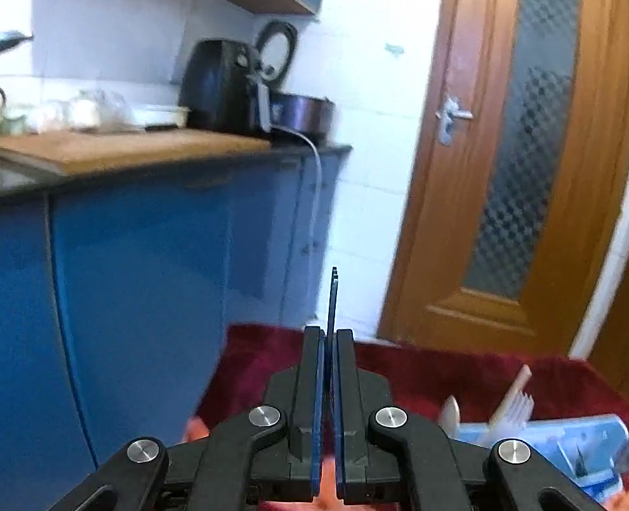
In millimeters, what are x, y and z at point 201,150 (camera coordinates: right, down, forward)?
(-213, -195, 697)

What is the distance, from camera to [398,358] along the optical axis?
52.3 centimetres

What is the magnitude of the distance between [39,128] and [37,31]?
313mm

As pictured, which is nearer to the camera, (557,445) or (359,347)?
(557,445)

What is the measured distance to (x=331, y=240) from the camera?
167.1 cm

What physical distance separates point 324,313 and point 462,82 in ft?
3.766

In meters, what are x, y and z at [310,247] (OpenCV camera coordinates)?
(-0.017, -0.028, 1.479)

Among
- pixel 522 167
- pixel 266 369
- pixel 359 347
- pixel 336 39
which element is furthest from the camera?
pixel 336 39

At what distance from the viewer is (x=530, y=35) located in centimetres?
113.2

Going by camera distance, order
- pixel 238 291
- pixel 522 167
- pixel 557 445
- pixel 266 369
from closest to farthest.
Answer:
pixel 557 445
pixel 266 369
pixel 238 291
pixel 522 167

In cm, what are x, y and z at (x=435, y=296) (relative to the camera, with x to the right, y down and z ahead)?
(49.1, 16.9, 155.0)

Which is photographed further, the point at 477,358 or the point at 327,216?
the point at 327,216

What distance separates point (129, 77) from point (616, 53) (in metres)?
1.738

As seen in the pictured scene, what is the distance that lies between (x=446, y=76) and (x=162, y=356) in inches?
51.39

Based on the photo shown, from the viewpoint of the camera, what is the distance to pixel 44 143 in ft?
1.805

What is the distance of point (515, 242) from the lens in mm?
1389

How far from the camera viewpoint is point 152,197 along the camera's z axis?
622 millimetres

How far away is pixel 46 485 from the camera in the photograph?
1.596ft

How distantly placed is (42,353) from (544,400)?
71.9cm

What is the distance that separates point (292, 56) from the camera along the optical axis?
1460mm

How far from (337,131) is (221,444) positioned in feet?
5.115

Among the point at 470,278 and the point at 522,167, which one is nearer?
the point at 522,167

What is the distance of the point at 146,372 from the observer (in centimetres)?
72.6
